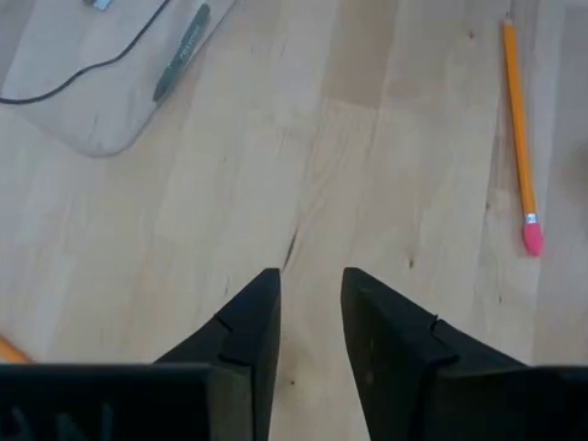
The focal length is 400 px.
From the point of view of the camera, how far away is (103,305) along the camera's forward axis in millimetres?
264

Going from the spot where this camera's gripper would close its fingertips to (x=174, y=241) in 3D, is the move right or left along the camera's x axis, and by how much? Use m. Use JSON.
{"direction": "left", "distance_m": 0.090}

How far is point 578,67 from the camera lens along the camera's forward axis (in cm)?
34.1

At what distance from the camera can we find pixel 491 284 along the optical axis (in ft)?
0.966

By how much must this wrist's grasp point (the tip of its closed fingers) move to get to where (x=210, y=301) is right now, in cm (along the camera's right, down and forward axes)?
(-6.3, 3.6, 16.2)

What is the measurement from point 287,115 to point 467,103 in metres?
0.145

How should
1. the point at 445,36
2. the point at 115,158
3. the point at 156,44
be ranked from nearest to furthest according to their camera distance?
the point at 115,158 < the point at 156,44 < the point at 445,36

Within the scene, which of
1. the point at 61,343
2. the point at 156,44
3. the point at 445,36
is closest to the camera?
the point at 61,343

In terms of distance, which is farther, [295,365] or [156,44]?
[156,44]

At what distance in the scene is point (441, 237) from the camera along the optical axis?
298 millimetres

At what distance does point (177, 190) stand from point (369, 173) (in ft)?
0.471

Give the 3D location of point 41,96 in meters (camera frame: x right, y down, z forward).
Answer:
(-0.192, -0.094, 0.290)

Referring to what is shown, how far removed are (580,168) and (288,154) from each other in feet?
0.757

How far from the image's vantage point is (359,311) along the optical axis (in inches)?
3.60

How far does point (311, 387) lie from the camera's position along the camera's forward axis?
267mm

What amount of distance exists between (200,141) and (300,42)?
4.56 inches

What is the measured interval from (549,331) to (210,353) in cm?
30.8

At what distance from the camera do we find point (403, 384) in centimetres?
6.8

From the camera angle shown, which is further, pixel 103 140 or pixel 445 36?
pixel 445 36

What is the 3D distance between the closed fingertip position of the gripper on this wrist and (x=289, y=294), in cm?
17.2

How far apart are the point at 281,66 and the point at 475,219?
19.0cm

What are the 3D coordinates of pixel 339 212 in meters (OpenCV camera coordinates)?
(0.033, -0.006, 0.294)

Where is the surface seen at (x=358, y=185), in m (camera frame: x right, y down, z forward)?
(0.047, -0.026, 0.300)

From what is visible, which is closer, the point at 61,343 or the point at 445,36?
the point at 61,343

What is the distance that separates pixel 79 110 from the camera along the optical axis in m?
0.291

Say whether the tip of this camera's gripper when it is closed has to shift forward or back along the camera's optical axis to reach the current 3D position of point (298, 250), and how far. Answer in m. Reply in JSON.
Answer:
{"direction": "forward", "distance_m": 0.176}

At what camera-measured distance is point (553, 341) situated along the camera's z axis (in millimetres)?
291
